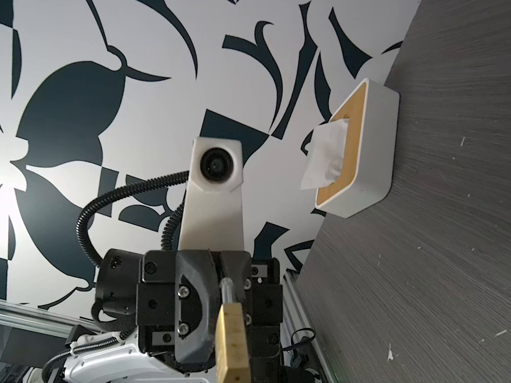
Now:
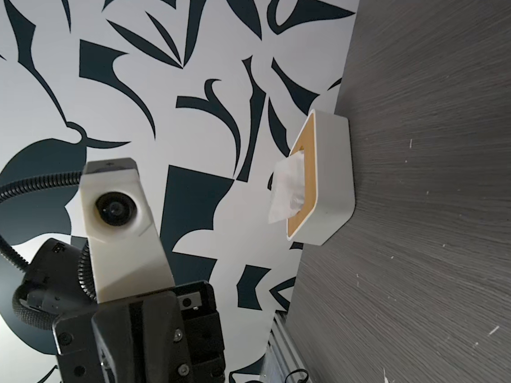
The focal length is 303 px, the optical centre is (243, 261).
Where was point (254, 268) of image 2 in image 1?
[274, 226]
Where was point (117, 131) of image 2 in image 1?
[158, 64]
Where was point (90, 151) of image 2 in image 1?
[128, 81]
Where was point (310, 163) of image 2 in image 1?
[354, 137]
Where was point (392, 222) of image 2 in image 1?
[426, 214]
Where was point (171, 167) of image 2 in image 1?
[208, 111]
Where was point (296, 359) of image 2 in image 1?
[303, 318]
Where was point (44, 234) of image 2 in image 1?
[74, 161]
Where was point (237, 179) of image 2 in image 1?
[272, 135]
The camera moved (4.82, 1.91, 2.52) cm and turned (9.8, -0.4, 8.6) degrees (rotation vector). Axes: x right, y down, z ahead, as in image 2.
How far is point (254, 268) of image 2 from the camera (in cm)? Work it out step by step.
In image 1: (274, 226)
Lens distortion: small
With the camera's turn undone = (274, 226) rotated by (-9.8, 0.4, -8.6) degrees = (274, 273)
Shift in x = 274 − 254 = 20 px
Pixels from centre = 274 − 243 = 31 px
Depth = (focal length × move right − pixels from centre × move ahead) ÷ shift = (303 × 4.82 − 31 × 2.52) ÷ 20 = (1460.46 − 78.12) ÷ 20 = 1382.34 ÷ 20 = 69.1 cm
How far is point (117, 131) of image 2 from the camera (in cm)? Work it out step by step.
In image 1: (158, 64)
Lens distortion: small, but non-square pixels can throw off triangulation
Depth by eye ≈ 57.3 cm
